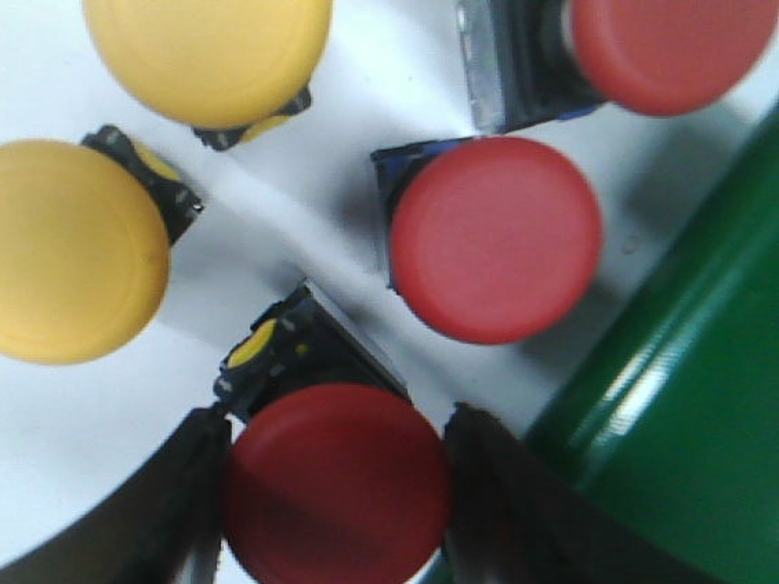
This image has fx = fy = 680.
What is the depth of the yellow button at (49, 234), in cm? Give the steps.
Actual size ≈ 3.7 cm
Edge pixels: (49, 141), (49, 362)
Size in the image = 362 - 141 = 221 px
Distance = focal length × actual size / size in the image = 680 × 3.7 / 221 = 11.4 cm
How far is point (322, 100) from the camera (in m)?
0.185
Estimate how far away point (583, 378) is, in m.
0.147
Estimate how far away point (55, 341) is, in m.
0.115
